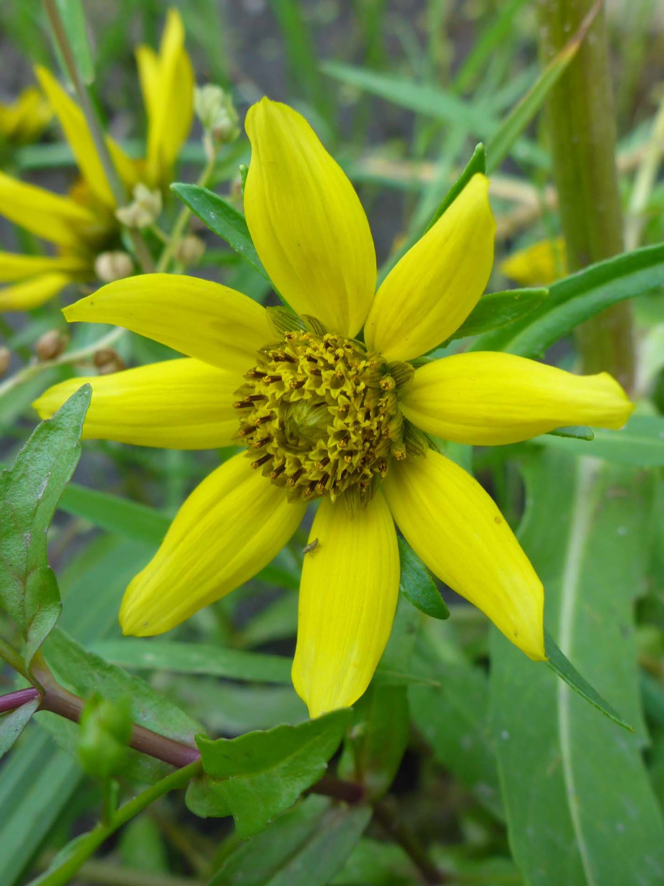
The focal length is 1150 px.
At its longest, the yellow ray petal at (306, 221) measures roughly 0.02 meters.
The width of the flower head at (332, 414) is 0.04 meters.
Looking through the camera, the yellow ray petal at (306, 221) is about 0.08 meters away.
